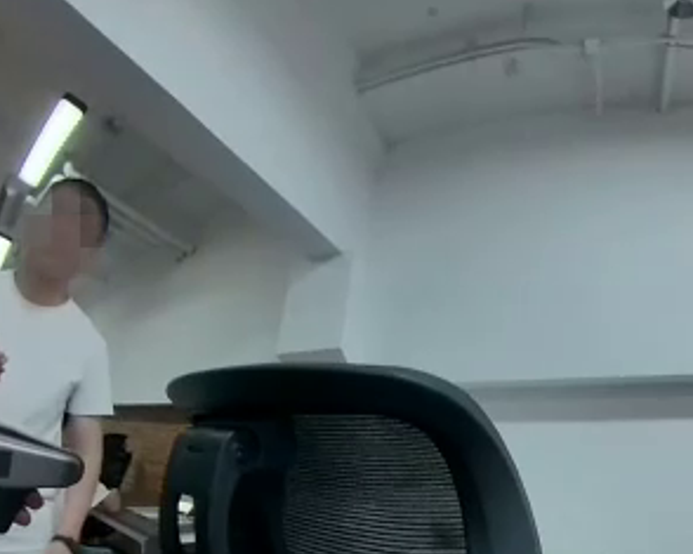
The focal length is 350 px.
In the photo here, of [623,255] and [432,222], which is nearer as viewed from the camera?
[623,255]

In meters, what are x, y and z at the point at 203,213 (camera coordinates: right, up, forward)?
(-1.357, 0.631, 3.636)

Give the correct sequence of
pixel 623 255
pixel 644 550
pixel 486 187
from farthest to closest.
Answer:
1. pixel 486 187
2. pixel 623 255
3. pixel 644 550

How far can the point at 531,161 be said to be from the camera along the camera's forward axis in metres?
1.83

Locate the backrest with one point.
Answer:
(345, 467)

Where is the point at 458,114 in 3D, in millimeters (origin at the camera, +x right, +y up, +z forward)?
(643, 1064, 2238)

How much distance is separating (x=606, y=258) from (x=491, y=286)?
1.790 ft

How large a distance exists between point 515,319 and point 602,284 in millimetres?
418

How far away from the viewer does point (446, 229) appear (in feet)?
6.18

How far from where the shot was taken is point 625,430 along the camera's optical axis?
103.5 centimetres

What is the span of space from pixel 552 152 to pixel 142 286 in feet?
13.06

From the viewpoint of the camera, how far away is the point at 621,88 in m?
1.67

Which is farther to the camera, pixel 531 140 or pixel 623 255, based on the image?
pixel 531 140

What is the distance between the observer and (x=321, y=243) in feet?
6.36

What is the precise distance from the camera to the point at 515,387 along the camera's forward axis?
1.40m

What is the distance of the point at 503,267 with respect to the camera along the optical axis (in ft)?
5.19

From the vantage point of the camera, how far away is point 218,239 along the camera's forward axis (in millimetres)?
3358

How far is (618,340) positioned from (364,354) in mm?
1185
